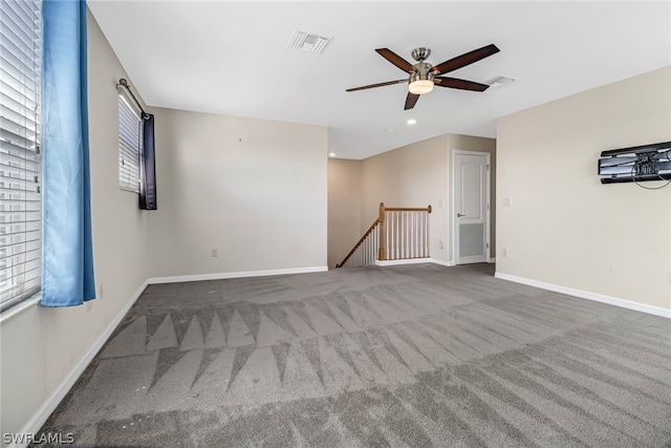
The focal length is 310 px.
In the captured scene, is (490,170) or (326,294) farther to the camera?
(490,170)

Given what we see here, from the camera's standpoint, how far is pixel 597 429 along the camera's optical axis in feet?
5.03

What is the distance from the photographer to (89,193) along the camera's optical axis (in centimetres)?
180

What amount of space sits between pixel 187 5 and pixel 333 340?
2778 mm

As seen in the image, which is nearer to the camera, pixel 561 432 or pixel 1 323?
pixel 1 323

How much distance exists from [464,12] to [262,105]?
9.42 feet

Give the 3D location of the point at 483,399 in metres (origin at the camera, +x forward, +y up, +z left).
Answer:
(1.77, -1.01, -0.85)

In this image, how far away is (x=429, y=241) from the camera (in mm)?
6477

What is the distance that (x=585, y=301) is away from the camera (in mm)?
3688

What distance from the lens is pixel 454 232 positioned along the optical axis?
6035mm

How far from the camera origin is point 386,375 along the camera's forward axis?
2014mm

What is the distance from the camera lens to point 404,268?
227 inches

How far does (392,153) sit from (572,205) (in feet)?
14.3

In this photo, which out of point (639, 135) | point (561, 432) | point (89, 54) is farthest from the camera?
point (639, 135)

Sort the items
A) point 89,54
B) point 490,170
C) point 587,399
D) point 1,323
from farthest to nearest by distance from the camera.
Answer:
point 490,170
point 89,54
point 587,399
point 1,323

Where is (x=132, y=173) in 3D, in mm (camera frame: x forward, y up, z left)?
(3609, 590, 2378)

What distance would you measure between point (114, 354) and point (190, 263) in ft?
8.23

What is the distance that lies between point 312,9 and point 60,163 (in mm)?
1906

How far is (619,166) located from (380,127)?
3.33 meters

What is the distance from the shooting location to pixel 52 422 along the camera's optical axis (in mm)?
1561

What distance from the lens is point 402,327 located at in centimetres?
283

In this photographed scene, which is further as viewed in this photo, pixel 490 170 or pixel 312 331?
pixel 490 170

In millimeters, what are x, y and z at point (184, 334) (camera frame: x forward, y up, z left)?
(2695, -964, 1326)
